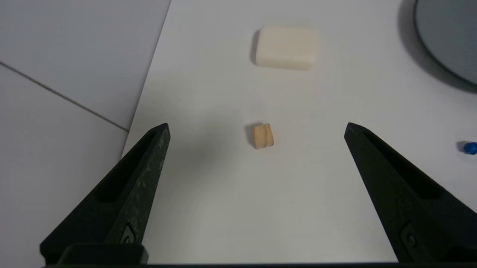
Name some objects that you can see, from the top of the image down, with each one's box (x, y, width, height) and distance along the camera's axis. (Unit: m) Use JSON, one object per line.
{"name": "gray round plate", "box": [414, 0, 63, 84], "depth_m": 0.338}
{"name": "white rectangular block", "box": [256, 26, 60, 44], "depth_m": 0.344}
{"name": "small wooden block", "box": [252, 124, 22, 25], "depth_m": 0.312}
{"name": "small blue object", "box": [463, 142, 14, 13], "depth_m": 0.291}

